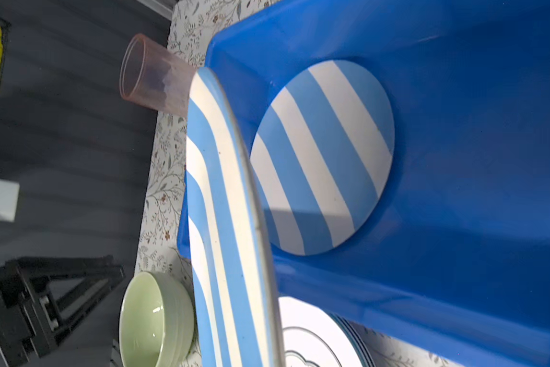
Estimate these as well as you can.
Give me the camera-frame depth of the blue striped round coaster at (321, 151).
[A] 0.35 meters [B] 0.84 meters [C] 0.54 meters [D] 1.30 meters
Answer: A
